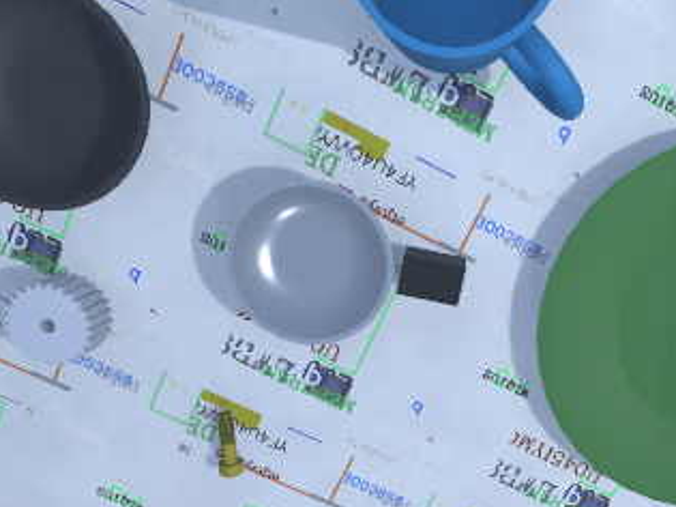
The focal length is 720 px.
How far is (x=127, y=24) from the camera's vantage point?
14.13 inches

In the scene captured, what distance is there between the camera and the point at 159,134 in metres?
0.366

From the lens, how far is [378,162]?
0.352 meters

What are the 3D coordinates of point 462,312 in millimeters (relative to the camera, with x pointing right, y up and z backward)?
(64, -30, -359)

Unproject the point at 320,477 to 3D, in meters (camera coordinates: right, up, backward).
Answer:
(-0.009, -0.123, -0.389)

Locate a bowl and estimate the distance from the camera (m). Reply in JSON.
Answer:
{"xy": [310, 261], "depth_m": 0.362}

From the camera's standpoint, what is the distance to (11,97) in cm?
37.0

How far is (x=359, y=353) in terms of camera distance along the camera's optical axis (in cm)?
37.2

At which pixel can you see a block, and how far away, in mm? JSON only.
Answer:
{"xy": [432, 276], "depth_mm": 334}

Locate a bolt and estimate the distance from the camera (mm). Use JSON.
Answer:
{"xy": [228, 445], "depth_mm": 382}

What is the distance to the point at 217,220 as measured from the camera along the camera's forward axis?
370 mm

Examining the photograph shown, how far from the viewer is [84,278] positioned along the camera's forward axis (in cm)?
38.5

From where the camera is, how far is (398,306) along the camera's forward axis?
364 mm
